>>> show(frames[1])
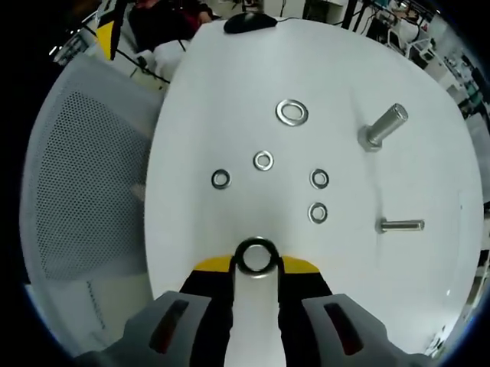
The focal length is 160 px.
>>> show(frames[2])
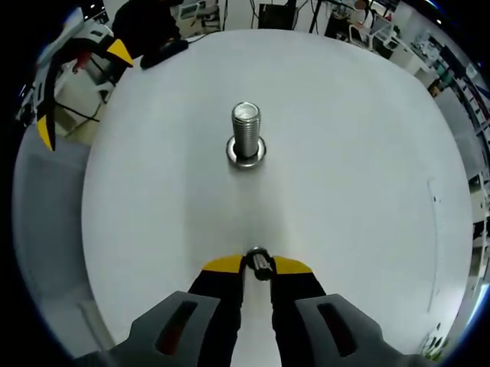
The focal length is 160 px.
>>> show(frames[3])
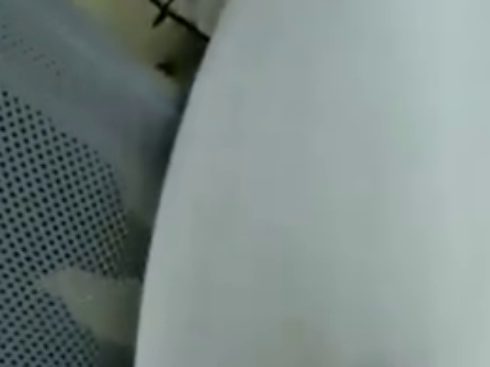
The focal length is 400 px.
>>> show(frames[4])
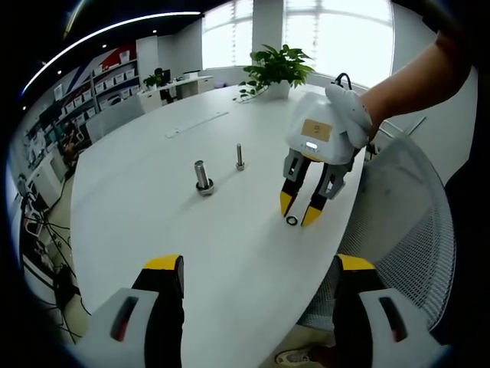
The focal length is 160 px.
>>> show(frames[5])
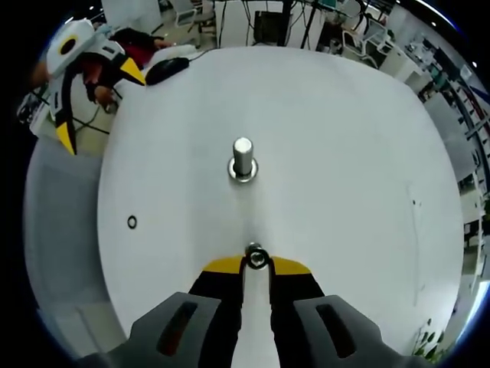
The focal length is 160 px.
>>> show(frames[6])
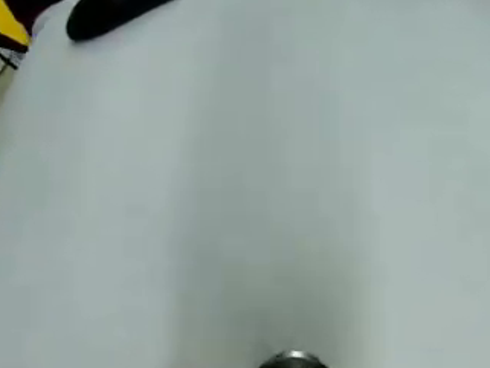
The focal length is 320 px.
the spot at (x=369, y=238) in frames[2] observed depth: 0.137 m
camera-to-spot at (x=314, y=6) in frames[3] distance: 0.191 m
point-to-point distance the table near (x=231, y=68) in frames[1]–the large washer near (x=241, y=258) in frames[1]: 0.227 m
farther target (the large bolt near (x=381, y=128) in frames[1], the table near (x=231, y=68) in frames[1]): the table
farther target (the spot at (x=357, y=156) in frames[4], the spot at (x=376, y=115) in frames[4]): the spot at (x=357, y=156) in frames[4]
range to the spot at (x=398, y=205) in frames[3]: 0.135 m
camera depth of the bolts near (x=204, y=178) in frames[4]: 0.278 m
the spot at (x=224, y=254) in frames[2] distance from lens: 0.134 m
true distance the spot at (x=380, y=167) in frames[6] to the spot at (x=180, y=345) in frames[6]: 0.135 m
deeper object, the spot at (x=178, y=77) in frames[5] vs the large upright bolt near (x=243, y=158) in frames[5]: the spot at (x=178, y=77) in frames[5]
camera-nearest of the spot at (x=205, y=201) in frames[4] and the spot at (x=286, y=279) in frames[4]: the spot at (x=286, y=279) in frames[4]
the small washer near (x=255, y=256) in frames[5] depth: 0.125 m
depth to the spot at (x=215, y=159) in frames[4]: 0.384 m
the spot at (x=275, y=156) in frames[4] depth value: 0.399 m
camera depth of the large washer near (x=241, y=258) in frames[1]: 0.129 m
